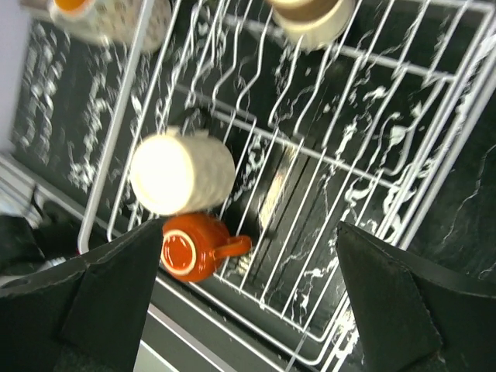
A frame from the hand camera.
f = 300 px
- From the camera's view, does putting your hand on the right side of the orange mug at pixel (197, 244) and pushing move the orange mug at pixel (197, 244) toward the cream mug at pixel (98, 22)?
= yes
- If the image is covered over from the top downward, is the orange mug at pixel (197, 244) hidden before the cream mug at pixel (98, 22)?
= no
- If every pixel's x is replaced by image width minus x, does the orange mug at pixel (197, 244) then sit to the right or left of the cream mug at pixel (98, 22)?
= left
